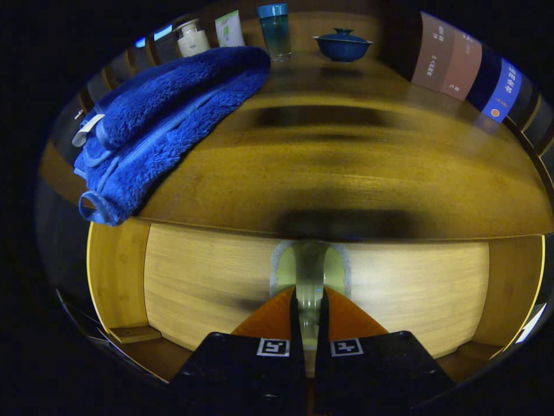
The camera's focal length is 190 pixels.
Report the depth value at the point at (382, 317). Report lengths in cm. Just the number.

14.1

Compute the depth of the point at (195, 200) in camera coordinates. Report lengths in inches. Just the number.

3.5

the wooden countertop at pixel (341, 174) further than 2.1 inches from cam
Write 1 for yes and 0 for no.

1

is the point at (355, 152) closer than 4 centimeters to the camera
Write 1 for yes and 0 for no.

0

